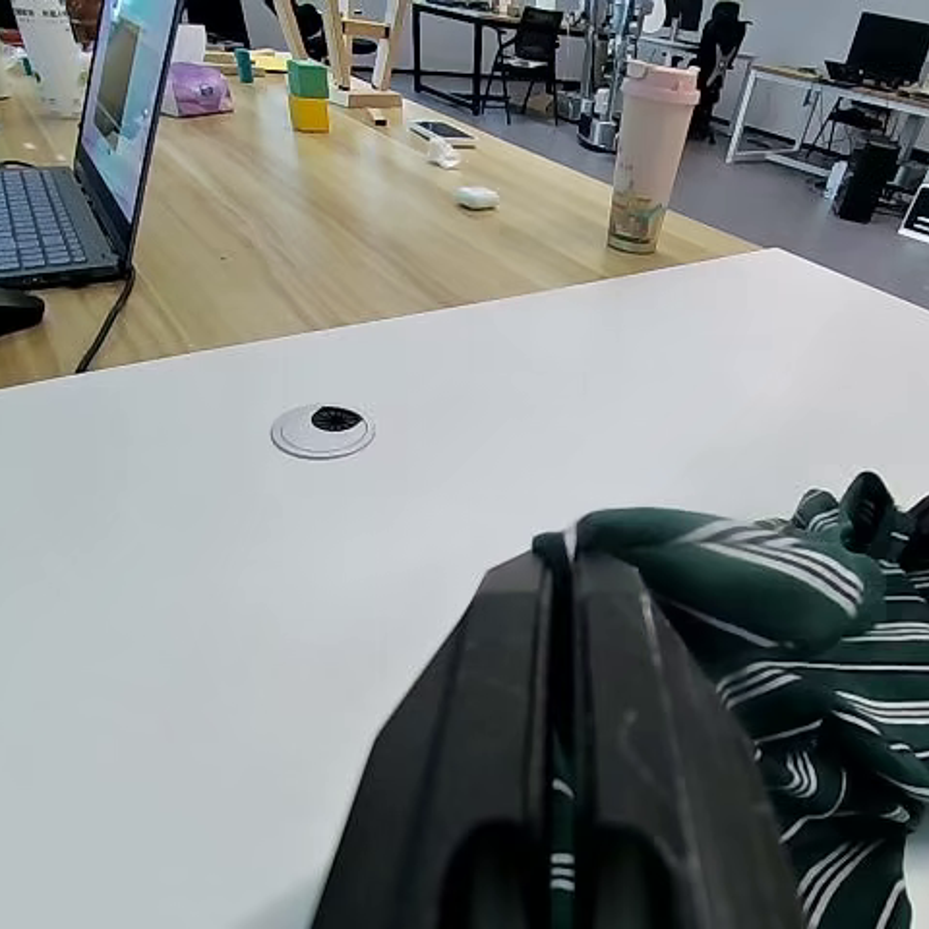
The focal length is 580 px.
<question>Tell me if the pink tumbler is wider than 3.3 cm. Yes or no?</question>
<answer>Yes.</answer>
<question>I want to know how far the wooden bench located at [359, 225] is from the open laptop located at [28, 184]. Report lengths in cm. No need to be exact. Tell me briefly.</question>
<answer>Somewhere around 32 cm.</answer>
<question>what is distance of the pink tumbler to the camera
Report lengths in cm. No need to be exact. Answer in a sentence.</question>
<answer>Its depth is about 65 cm.</answer>
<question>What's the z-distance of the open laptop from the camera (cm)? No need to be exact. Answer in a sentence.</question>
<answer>It's 58 cm away.</answer>
